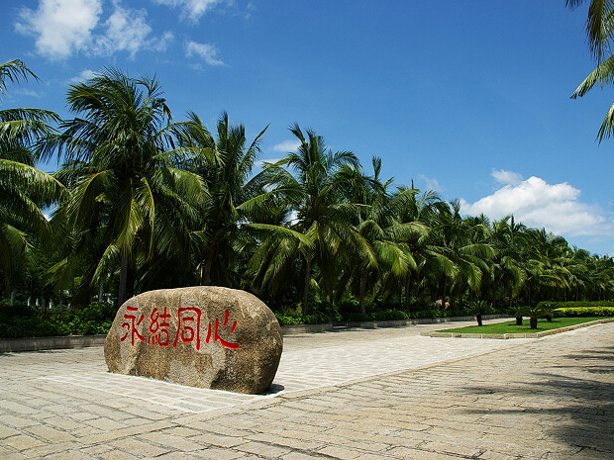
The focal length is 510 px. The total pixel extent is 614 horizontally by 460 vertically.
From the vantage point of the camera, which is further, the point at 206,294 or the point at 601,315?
the point at 601,315

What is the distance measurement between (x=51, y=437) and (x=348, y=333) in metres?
17.9

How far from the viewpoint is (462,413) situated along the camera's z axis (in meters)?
6.00

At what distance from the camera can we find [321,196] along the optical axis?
2233cm

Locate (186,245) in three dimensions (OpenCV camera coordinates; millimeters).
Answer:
(-4108, 541, 17282)

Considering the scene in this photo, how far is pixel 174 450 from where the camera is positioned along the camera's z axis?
4481 millimetres

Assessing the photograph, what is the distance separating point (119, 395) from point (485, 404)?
4.88 meters

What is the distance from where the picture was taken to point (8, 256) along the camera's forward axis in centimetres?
1287

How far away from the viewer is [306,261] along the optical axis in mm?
23235

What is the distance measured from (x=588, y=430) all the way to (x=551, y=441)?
0.72 meters

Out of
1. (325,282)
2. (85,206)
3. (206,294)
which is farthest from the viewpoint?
(325,282)

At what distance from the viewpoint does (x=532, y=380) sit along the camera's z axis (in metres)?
8.58

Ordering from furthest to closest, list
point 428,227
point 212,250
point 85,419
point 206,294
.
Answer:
point 428,227 > point 212,250 > point 206,294 > point 85,419

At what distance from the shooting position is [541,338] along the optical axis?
18.1 meters

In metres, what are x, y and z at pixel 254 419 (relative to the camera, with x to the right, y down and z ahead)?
(-0.60, 2.14, 5.69)

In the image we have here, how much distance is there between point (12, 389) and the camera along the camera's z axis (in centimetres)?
728

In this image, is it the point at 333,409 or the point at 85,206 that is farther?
the point at 85,206

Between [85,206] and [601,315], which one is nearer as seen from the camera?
[85,206]

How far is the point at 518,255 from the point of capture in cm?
4128

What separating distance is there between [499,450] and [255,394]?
3670 millimetres

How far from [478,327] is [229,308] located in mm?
17181

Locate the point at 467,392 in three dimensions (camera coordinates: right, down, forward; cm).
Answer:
(239, 241, 749)

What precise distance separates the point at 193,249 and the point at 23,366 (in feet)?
28.9
